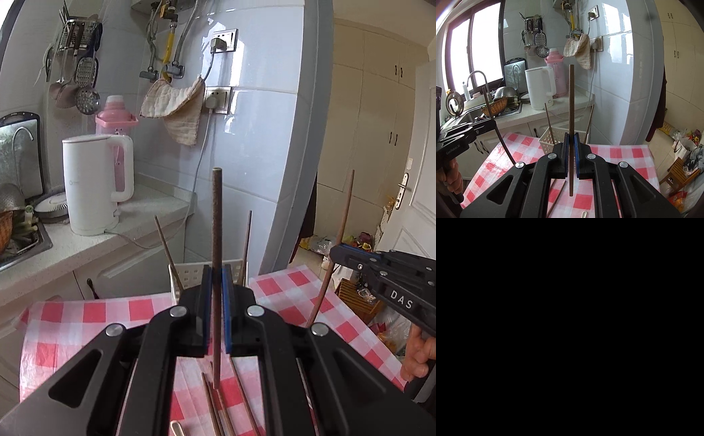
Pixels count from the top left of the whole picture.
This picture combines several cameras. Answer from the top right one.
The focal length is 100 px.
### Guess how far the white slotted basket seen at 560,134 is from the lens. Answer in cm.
37.3 cm

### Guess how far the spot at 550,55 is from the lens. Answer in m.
0.655 m

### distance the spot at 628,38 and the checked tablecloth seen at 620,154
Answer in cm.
48.7 cm

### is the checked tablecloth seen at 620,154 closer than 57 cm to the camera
yes

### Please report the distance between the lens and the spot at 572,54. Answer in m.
0.559 m

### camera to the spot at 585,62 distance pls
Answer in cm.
56.3 cm

